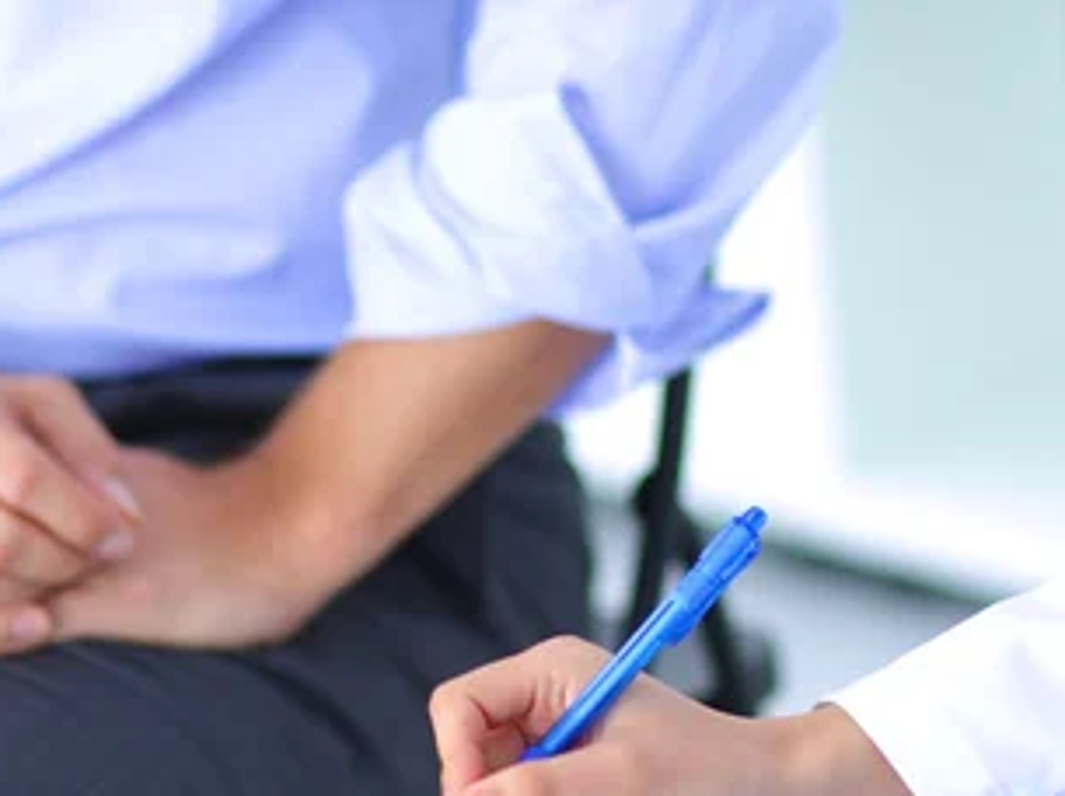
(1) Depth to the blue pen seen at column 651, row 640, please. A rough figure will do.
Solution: 111 cm or so.
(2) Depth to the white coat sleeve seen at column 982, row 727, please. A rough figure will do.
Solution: 114 cm or so.
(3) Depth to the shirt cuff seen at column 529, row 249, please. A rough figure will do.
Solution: 141 cm or so.
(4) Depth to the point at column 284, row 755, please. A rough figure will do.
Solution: 140 cm or so.
